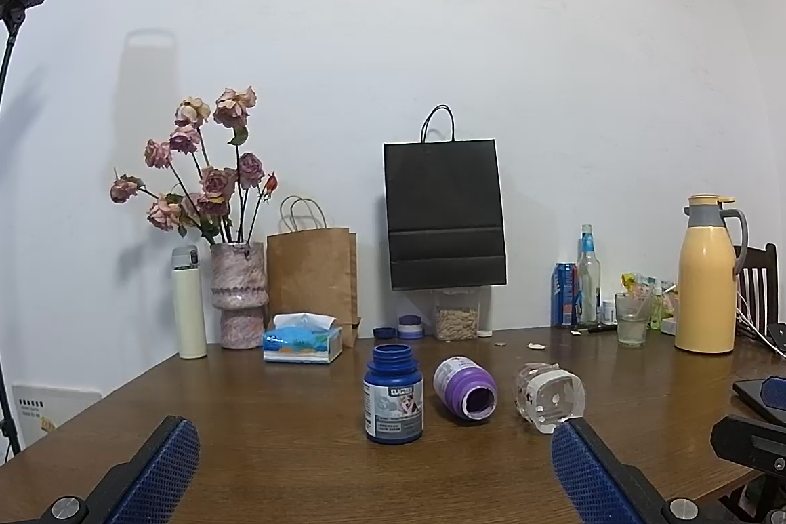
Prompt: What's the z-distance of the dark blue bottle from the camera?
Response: I'd say 41.1 cm.

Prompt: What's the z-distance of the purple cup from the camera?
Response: I'd say 44.9 cm.

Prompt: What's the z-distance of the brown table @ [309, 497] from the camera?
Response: I'd say 32.2 cm.

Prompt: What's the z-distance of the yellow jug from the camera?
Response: I'd say 60.6 cm.

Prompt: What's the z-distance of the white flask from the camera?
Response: I'd say 81.0 cm.

